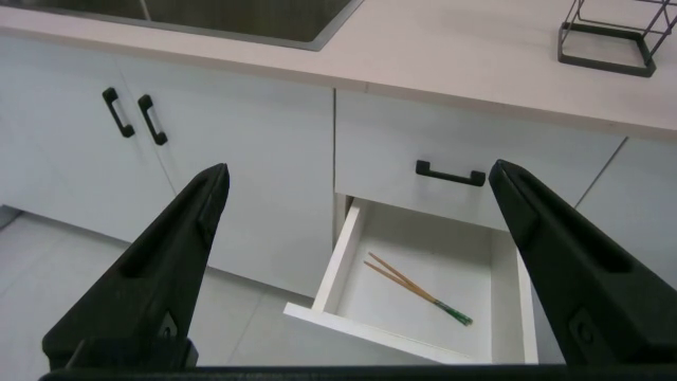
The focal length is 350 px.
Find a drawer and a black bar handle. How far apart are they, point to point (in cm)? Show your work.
Drawer: pixel (455, 255), depth: about 75.3 cm
Black bar handle: pixel (109, 94), depth: about 62.6 cm
Gap across the image: about 73.4 cm
Depth gap = 75.3 - 62.6 = 12.7 cm
Total distance = sqrt(gap across the image^2 + depth gap^2) = sqrt(73.4^2 + 12.7^2) = 74.5 cm
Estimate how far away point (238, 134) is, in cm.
60.8
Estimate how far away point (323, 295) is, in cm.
54.8
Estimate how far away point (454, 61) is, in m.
0.51
